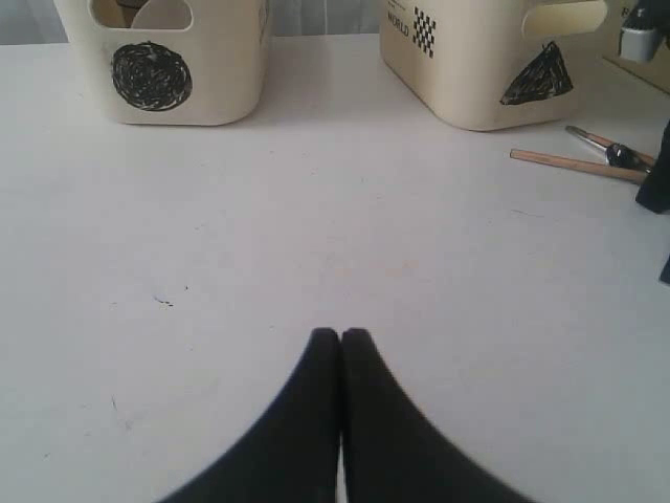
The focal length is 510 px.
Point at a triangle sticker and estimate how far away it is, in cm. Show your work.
Position in the image: (537, 74)
Opposite edges: (509, 86), (565, 65)
Size in the image = √((565 - 509)² + (86 - 65)²) = 60 px
Real size ≈ 5.2 cm
Distance from the camera = focal length · real size / size in the image = 510 · 5.2 / 60 = 44.2 cm
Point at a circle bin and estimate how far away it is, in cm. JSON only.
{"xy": [210, 62], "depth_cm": 43.6}
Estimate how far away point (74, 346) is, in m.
0.28
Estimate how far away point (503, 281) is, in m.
0.33
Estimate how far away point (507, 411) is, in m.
0.25
